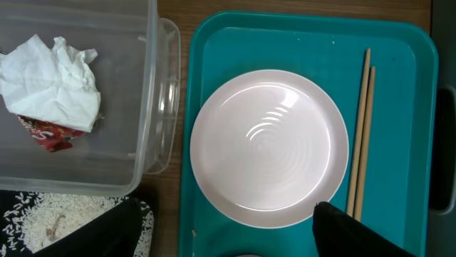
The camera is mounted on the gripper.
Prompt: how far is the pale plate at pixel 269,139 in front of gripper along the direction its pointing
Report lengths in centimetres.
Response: 18.4 cm.

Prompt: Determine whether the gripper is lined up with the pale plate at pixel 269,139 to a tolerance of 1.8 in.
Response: No

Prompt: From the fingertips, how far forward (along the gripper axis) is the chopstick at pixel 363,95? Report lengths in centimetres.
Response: Still 20.8 cm.

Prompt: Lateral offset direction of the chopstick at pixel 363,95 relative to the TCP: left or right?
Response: Right.

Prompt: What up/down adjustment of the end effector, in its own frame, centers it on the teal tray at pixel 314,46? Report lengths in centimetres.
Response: You'd move 3.7 cm up.

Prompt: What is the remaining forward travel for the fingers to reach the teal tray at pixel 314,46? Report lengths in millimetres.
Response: Estimated 238 mm.

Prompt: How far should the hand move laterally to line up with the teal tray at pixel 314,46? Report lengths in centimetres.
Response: It's 10.9 cm right.

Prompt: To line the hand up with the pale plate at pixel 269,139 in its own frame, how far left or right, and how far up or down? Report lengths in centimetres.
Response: Shift 5.2 cm right and 6.7 cm down.

